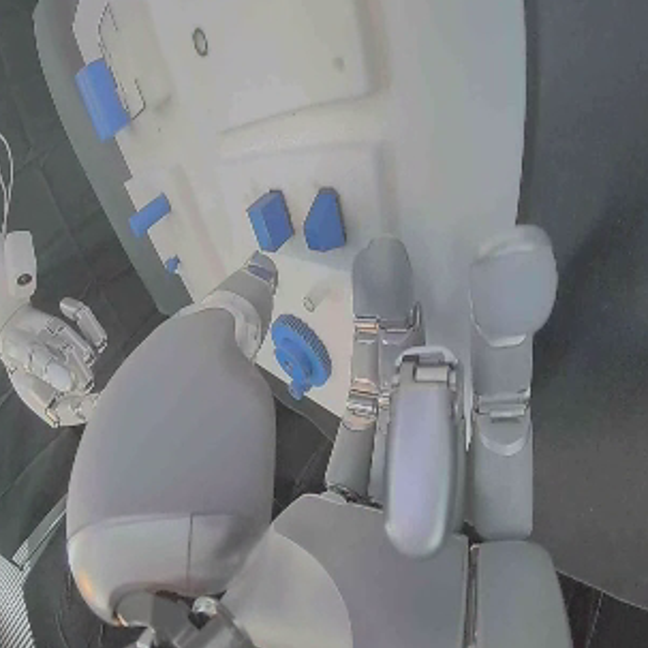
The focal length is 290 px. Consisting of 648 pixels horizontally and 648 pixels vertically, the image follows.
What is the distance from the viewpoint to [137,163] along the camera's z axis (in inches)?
10.40

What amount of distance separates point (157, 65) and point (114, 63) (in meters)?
0.053

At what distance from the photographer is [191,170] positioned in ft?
0.656

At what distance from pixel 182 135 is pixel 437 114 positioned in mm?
180

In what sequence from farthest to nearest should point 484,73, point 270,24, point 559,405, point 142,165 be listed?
point 142,165, point 559,405, point 270,24, point 484,73

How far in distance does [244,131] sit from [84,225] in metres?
1.156

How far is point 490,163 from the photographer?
3.23 inches

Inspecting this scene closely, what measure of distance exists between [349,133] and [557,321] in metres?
0.106

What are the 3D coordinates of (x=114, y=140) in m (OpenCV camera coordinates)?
(-0.261, -0.188, 0.281)

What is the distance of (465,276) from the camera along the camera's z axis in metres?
0.112

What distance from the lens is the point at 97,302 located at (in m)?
1.015

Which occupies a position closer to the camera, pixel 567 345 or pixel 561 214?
pixel 561 214

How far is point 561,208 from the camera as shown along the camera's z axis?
7.8cm

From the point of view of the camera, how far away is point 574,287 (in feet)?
0.285

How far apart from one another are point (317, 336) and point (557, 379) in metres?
0.159

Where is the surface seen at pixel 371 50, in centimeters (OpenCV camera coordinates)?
(1.6, -7.3, 8.1)

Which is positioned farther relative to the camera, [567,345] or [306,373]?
[306,373]

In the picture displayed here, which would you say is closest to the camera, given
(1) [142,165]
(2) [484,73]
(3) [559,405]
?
(2) [484,73]

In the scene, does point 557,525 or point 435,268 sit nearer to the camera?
point 435,268

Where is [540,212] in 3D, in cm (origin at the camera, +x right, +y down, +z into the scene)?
(7.6, -3.2, 8.4)

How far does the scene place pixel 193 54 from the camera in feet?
0.404

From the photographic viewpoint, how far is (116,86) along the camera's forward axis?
0.629 feet

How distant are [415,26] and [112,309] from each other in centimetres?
142.3
